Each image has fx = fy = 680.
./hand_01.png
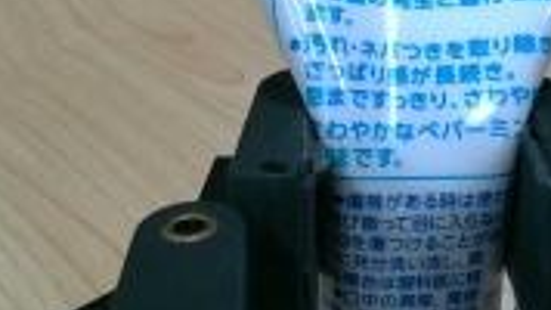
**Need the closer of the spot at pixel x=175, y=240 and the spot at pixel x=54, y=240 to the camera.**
spot at pixel x=175, y=240

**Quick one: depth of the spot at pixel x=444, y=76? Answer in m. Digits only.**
0.083

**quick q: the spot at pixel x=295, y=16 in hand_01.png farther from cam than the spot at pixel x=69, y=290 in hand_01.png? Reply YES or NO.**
NO

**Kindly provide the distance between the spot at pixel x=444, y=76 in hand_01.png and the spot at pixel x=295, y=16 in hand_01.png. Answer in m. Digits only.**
0.020

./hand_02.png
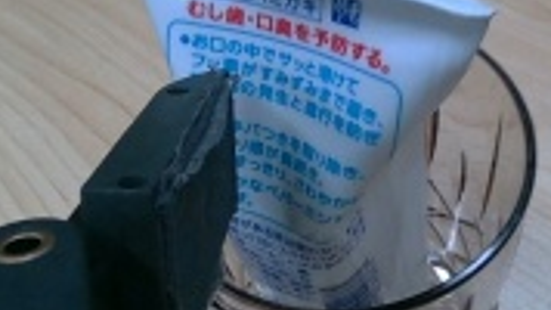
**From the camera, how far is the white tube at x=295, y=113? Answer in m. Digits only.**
0.102

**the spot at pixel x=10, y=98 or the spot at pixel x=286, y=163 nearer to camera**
spot at pixel x=286, y=163

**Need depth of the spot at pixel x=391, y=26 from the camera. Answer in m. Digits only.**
0.092

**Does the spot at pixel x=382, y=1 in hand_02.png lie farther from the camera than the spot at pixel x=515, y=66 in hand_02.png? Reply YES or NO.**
NO

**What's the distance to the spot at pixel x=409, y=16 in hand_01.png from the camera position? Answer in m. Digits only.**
0.082

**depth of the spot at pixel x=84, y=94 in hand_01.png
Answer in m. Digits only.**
0.332

